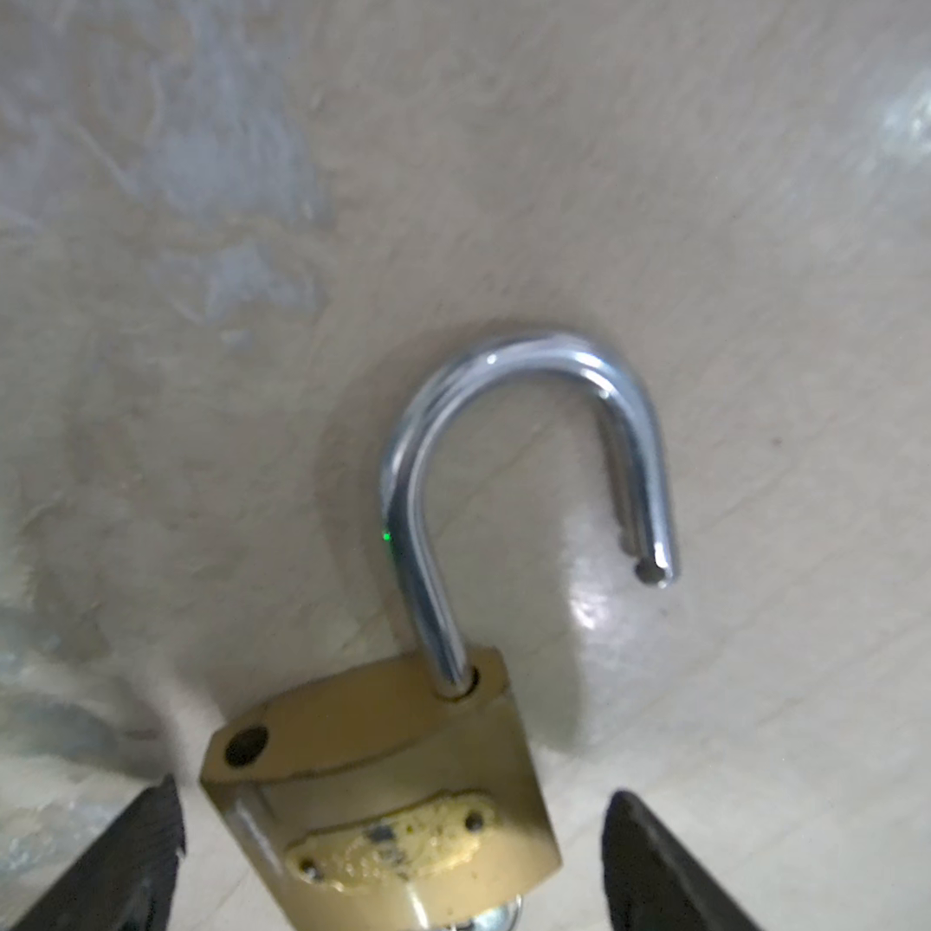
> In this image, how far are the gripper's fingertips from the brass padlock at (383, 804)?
1.4 cm
